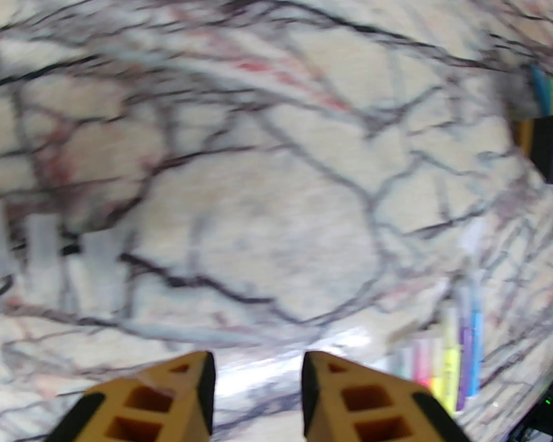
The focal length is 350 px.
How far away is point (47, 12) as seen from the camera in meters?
0.122

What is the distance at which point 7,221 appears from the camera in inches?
4.95

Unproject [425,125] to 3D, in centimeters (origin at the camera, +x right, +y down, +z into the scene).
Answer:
(10.0, -6.1, 20.6)

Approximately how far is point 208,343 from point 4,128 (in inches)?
5.90

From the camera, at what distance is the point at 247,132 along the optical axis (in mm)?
165

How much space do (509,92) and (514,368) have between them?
0.296m

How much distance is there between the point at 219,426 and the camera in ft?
0.557

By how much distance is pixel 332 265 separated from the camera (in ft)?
0.611

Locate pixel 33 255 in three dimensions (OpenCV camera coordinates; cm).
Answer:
(-11.0, 1.8, 12.6)

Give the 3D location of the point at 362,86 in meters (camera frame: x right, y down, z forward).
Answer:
(0.051, -0.078, 0.187)

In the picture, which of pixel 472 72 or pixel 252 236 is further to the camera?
pixel 472 72

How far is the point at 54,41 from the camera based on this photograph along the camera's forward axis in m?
0.126

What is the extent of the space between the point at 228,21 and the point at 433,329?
238mm

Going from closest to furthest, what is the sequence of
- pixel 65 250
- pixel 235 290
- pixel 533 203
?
pixel 65 250 → pixel 235 290 → pixel 533 203

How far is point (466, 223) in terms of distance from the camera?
0.741 ft

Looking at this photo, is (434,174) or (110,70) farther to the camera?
(434,174)

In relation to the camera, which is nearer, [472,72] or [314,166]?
[314,166]

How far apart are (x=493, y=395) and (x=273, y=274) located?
310 mm

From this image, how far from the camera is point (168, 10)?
14.6 centimetres

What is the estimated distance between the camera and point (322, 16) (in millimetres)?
176

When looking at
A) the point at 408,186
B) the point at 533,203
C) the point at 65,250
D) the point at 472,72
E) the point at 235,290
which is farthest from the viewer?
the point at 533,203

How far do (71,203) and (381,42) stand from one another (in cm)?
20.1

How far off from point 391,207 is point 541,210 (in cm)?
23.0
